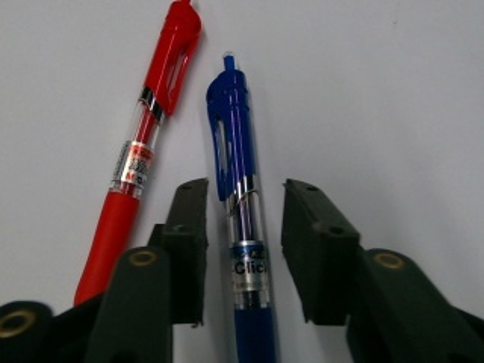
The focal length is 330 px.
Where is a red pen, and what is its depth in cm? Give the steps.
Pixel: (142, 144)
Edge pixels: (121, 149), (150, 158)
Size in the image = sqrt((150 - 121)^2 + (158 - 149)^2) = 30 px
Physical size: about 1.1 cm
Depth = focal length * physical size / size in the image = 330 * 1.1 / 30 = 12.1 cm
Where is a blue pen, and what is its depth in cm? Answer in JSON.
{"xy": [238, 204], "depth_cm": 11.1}
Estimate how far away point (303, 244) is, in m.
0.079
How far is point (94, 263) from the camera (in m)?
0.107
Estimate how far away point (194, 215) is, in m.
0.078
